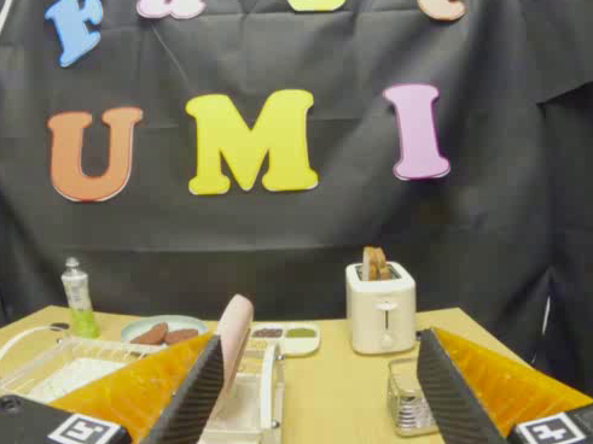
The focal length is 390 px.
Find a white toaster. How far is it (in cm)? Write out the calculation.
Pixel: (381, 305)
Edges: (346, 308), (414, 305)
Apparent span = sqrt((414 - 346)**2 + (308 - 305)**2) = 68 px
Actual span ~ 12.6 cm
Distance from the camera = focal length * actual span / apparent span = 390 * 12.6 / 68 = 72.3 cm
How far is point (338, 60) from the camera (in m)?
1.067
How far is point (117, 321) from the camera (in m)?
0.831
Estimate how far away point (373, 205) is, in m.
1.035
